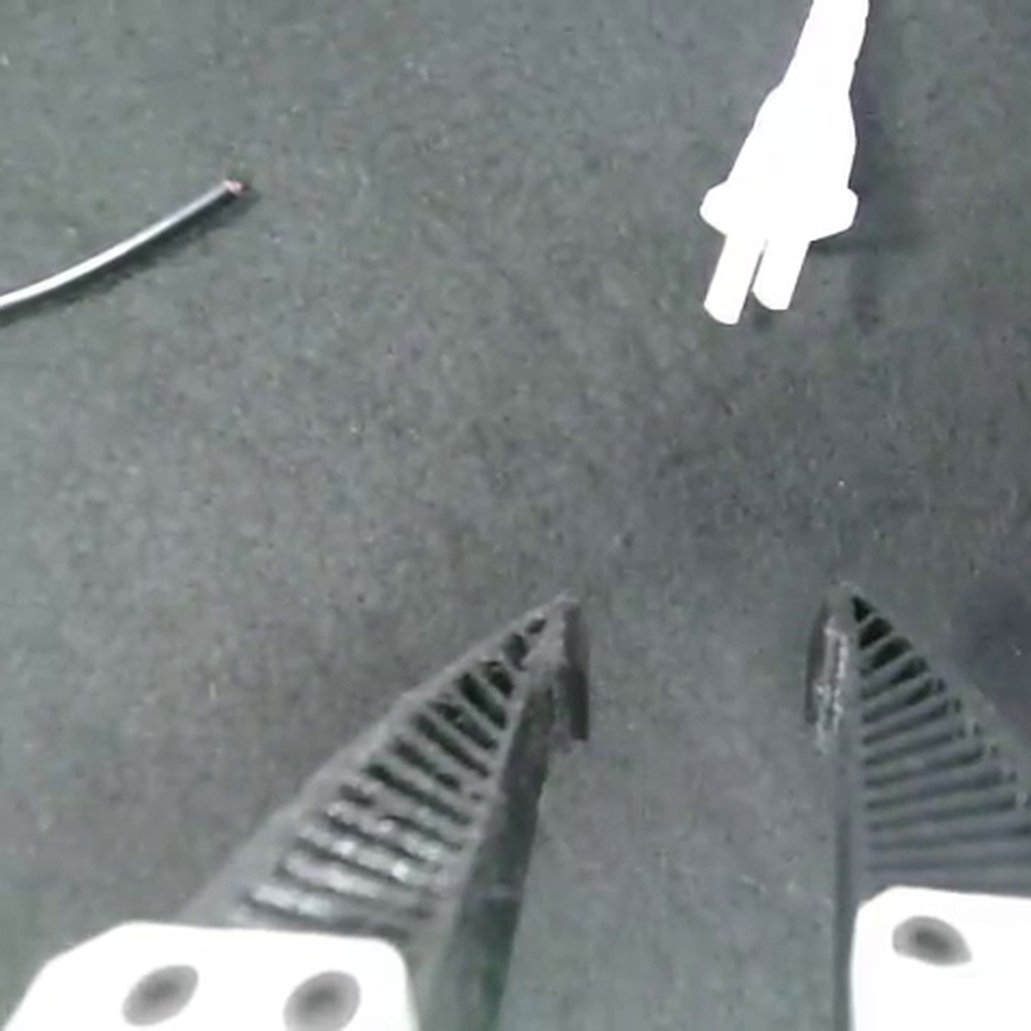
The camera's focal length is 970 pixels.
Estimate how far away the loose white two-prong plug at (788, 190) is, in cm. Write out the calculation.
True size ≈ 4.2 cm
Edge pixels: (717, 320), (854, 72)
Size in the image = sqrt((854 - 717)^2 + (320 - 72)^2) = 283 px
Depth = focal length * true size / size in the image = 970 * 4.2 / 283 = 14.4 cm
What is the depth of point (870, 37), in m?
0.15
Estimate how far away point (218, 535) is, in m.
0.17
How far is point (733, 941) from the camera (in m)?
0.15
